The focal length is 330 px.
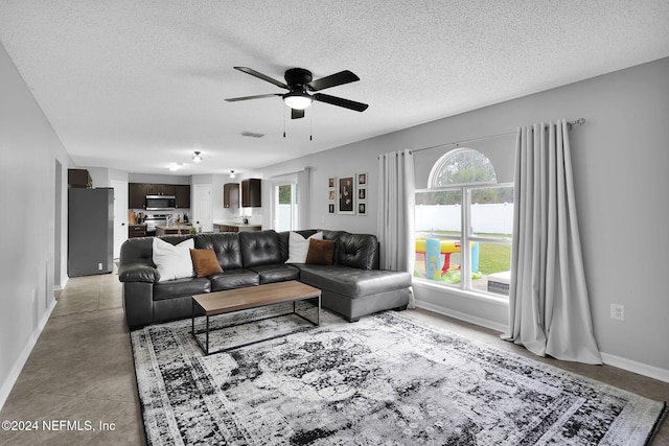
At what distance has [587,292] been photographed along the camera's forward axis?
2.96 m

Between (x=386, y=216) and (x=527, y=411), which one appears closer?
(x=527, y=411)

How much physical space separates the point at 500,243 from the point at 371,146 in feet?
8.31

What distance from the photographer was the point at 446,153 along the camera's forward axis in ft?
13.8

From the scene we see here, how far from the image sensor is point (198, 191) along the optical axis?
10.4 meters

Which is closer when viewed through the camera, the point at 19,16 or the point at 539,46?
the point at 19,16

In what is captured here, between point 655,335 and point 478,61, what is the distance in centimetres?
259

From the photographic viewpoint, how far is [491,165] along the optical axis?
378 centimetres

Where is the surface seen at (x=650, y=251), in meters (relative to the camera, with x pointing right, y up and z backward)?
(2.52, -0.22, -2.63)

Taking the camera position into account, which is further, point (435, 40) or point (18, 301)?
point (18, 301)

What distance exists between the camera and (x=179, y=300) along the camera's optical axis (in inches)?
150

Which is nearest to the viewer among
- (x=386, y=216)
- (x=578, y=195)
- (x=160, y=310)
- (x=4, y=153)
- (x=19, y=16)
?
(x=19, y=16)

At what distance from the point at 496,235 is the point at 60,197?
638 cm

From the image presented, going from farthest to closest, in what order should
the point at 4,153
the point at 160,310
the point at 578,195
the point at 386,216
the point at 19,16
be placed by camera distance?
the point at 386,216 → the point at 160,310 → the point at 578,195 → the point at 4,153 → the point at 19,16

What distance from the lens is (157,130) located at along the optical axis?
4.77 metres

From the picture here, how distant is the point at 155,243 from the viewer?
4223mm

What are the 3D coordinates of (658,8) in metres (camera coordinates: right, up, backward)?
(1.90, 1.26, -1.95)

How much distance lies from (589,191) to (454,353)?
74.3 inches

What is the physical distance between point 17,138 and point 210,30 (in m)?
1.98

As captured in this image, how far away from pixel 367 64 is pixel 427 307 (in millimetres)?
3149

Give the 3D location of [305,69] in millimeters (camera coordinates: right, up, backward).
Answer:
(-238, 1272, -2740)

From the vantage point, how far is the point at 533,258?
10.5 ft

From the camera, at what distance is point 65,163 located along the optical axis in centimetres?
584
